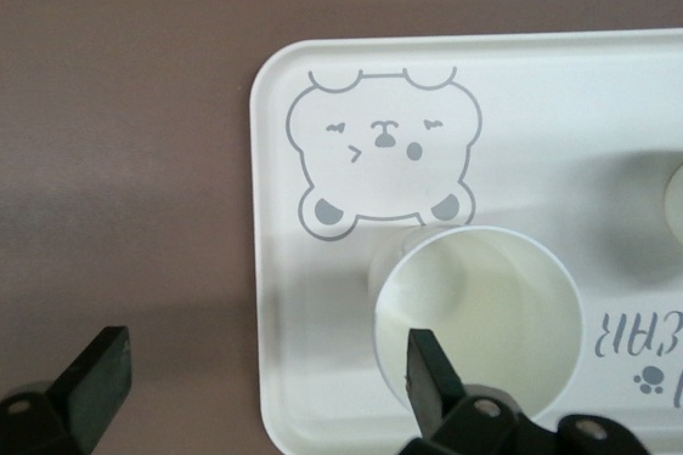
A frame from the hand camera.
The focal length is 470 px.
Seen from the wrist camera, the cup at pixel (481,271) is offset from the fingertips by 10.7 centimeters to the right.
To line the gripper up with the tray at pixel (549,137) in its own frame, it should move 14.5 centimeters to the right and 7.5 centimeters up.
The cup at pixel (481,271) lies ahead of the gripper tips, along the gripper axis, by 8.5 centimeters.
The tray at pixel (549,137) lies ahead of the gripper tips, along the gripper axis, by 9.3 centimeters.
